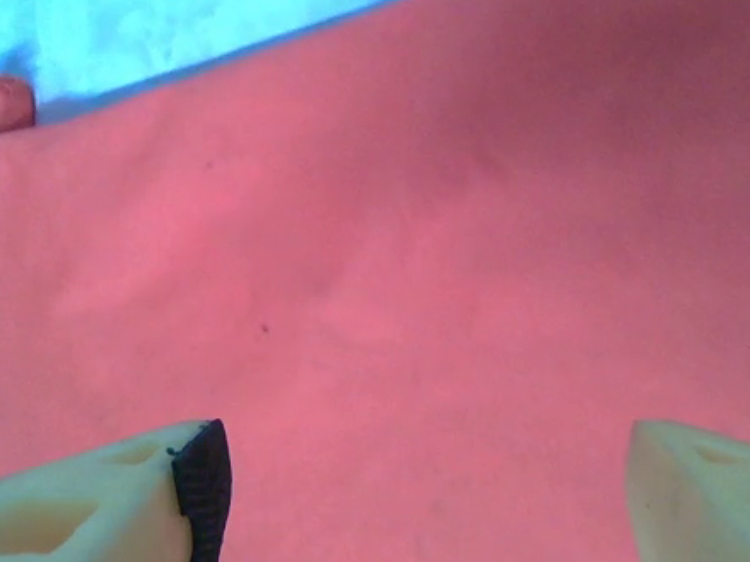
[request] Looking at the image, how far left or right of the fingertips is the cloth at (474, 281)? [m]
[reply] 0.014 m right.
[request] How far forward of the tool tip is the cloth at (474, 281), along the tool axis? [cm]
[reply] Roughly 8.8 cm.
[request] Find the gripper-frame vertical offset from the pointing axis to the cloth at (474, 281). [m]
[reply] 0.028 m down.
